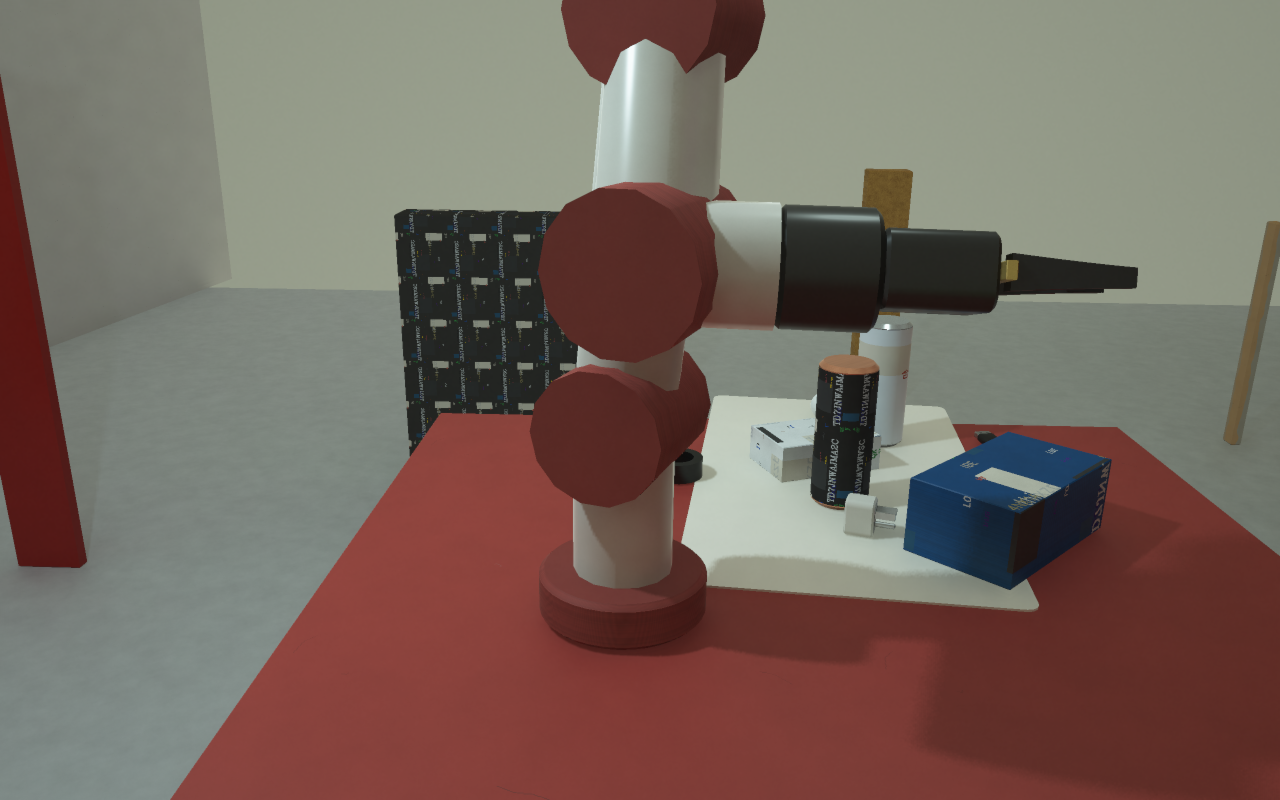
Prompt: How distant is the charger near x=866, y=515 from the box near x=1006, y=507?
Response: 0.124 m

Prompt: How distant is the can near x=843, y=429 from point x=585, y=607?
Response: 0.319 m

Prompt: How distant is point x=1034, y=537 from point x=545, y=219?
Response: 2.025 m

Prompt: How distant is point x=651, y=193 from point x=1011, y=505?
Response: 0.414 m

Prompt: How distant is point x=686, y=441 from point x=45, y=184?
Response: 4.473 m

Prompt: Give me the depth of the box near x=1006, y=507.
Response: 0.753 m

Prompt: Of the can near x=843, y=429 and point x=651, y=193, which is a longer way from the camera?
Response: the can near x=843, y=429

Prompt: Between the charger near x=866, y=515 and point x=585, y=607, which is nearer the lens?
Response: point x=585, y=607

